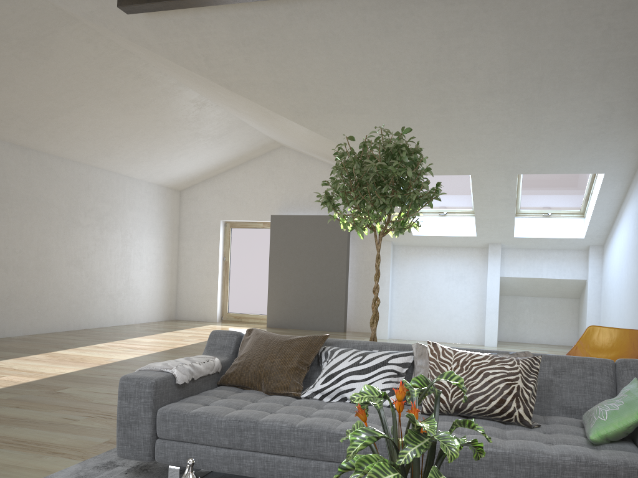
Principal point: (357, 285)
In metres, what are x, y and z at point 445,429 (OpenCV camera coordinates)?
(0.38, 0.63, 2.39)

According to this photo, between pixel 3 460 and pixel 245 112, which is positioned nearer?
pixel 3 460

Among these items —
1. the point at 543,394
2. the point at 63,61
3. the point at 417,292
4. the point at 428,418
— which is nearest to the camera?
the point at 428,418

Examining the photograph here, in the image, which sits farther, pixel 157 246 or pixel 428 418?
pixel 157 246

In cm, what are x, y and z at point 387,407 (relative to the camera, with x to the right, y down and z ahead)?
(15, 61, 273)

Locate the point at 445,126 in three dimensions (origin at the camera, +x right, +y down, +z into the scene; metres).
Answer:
(1.04, -1.86, 6.47)

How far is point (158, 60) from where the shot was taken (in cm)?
645

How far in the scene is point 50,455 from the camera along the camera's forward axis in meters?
3.05

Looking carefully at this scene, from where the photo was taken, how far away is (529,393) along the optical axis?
254 centimetres

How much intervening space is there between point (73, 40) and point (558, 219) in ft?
23.1

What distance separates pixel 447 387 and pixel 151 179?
9.62 m

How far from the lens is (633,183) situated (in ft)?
22.7

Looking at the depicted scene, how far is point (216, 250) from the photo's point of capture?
11.7m

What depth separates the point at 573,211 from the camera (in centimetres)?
860

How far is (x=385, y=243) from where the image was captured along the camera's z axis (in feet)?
31.7

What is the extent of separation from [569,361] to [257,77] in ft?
15.7

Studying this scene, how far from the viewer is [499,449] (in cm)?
216

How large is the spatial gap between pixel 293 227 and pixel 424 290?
2992mm

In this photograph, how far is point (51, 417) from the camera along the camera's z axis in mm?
3806

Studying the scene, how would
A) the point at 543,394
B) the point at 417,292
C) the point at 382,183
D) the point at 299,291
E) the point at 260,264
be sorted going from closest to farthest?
the point at 543,394 → the point at 382,183 → the point at 417,292 → the point at 299,291 → the point at 260,264

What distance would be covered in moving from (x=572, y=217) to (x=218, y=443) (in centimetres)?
754

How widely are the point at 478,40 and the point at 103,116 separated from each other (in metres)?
5.50

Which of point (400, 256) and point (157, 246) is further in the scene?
point (157, 246)
